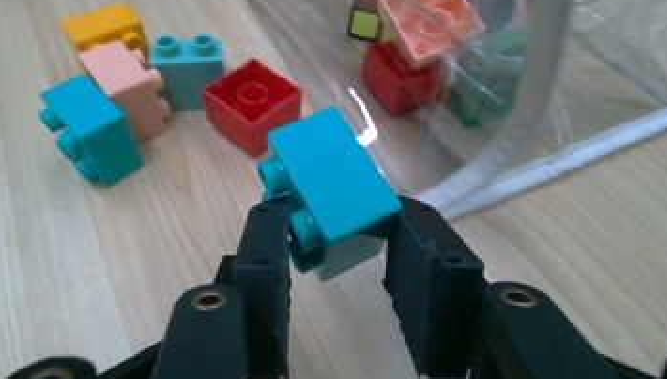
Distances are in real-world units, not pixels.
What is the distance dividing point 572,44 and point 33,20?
324 millimetres

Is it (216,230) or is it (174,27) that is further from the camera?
(174,27)

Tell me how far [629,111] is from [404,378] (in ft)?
0.661

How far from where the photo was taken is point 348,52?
24.2 centimetres

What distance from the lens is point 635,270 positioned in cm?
17.9

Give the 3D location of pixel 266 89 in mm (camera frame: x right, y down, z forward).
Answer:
(-31, -46, 191)

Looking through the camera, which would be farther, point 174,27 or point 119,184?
point 174,27

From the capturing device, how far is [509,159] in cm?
15.0

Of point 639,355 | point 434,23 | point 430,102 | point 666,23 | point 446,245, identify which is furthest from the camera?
point 666,23

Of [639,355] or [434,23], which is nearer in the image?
[639,355]

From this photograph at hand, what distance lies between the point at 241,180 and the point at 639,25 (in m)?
0.291

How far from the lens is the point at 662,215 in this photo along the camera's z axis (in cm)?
19.9

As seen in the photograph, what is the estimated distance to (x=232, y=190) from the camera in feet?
0.582

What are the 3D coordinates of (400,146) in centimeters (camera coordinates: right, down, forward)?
(3.2, -2.1, 20.4)

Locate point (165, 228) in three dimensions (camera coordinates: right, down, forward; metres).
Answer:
(-0.068, 0.016, 0.163)

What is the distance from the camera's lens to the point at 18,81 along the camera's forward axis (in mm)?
199

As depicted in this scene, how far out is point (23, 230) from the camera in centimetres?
15.3

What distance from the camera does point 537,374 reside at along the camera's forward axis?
54 mm

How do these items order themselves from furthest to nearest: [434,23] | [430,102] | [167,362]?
[430,102]
[434,23]
[167,362]

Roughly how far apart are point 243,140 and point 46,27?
147 mm

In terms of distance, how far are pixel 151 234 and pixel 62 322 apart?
0.142 feet

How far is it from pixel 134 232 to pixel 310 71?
125mm

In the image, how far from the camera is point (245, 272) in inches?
2.79
